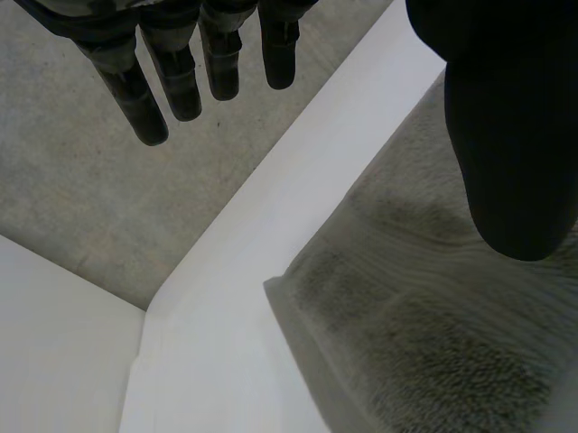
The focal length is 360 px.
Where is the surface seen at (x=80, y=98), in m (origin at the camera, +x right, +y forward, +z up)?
(-0.324, 0.545, 0.188)

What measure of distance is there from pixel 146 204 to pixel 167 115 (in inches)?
6.23

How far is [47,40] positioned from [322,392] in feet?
1.984

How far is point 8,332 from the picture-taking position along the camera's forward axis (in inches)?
16.69

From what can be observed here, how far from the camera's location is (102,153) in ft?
1.893

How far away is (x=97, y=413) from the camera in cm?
40.0

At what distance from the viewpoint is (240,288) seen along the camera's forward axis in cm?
38.7

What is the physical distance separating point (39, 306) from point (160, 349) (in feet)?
0.621

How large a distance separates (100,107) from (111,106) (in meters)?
0.016

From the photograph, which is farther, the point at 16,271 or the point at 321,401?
the point at 16,271

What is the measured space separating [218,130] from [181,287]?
0.273 m

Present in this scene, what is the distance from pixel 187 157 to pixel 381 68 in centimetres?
34.7

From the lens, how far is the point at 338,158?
1.295 ft

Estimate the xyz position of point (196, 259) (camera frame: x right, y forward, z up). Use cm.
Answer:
(-15.5, 58.9, -6.6)

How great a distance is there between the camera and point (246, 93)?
2.007 ft

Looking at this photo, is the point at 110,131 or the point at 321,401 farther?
the point at 110,131

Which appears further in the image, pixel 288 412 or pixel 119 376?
pixel 119 376

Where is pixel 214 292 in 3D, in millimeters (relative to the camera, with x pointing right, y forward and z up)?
(-93, 436, -90)

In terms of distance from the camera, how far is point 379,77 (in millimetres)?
447

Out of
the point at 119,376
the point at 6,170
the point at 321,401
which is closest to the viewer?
the point at 321,401

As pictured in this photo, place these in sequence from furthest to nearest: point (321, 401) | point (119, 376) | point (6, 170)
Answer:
1. point (6, 170)
2. point (119, 376)
3. point (321, 401)

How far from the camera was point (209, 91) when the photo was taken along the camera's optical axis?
591 mm

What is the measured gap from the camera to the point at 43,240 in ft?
1.939
